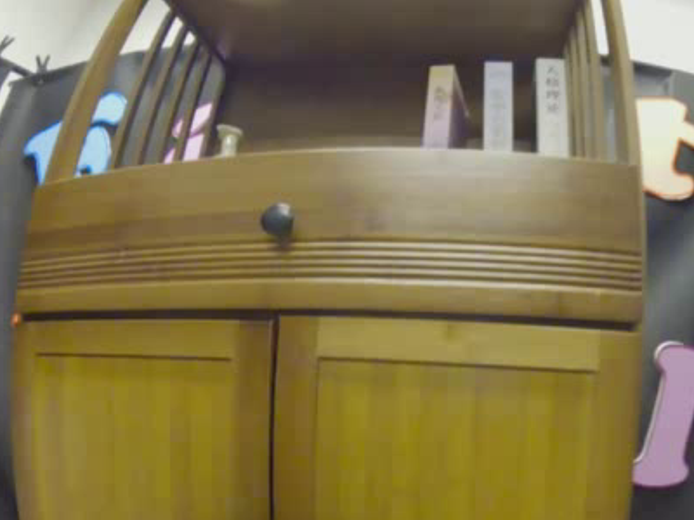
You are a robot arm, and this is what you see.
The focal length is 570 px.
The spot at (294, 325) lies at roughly 42.7 centimetres from the camera.
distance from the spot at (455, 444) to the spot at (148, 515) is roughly 27.9 centimetres
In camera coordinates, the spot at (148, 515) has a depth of 41.5 centimetres.
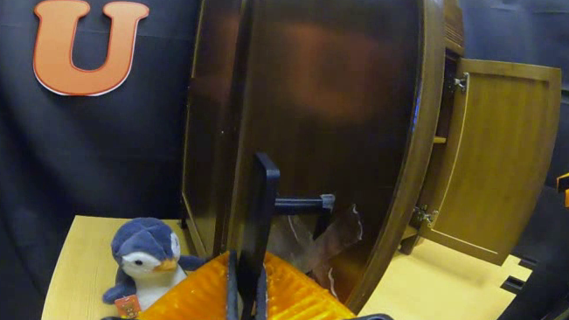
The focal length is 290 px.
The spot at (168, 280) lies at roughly 32.1 centimetres from the camera.
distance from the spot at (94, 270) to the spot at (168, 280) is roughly 24.1 centimetres
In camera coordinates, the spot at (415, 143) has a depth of 8.6 centimetres.
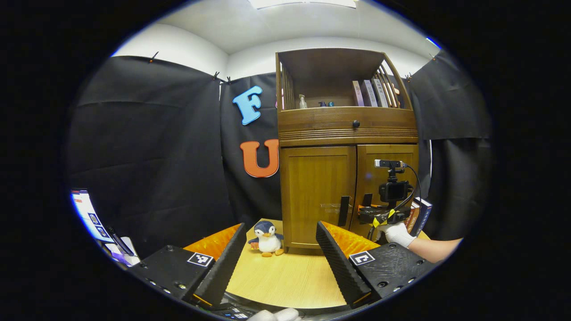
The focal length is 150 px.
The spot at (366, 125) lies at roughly 41.8 centimetres from the camera.
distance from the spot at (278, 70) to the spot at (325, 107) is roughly 28.3 centimetres
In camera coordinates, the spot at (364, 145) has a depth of 42.9 centimetres.
